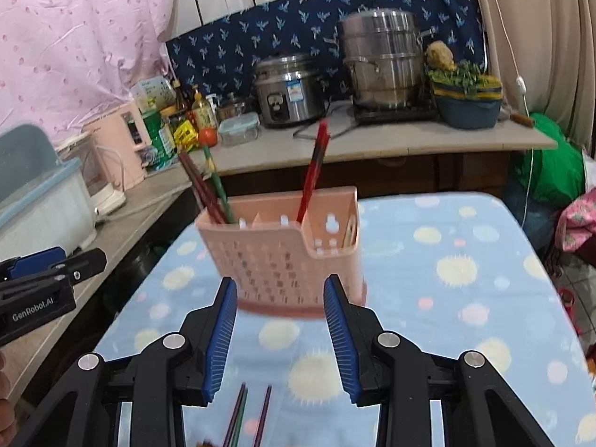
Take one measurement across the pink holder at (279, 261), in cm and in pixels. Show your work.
True size ~ 15.8 cm
Edges: (274, 194), (285, 315)
Size in the image = sqrt((285 - 274)**2 + (315 - 194)**2) = 121 px
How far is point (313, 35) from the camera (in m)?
1.068
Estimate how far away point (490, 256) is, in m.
0.349
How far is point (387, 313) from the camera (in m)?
0.328
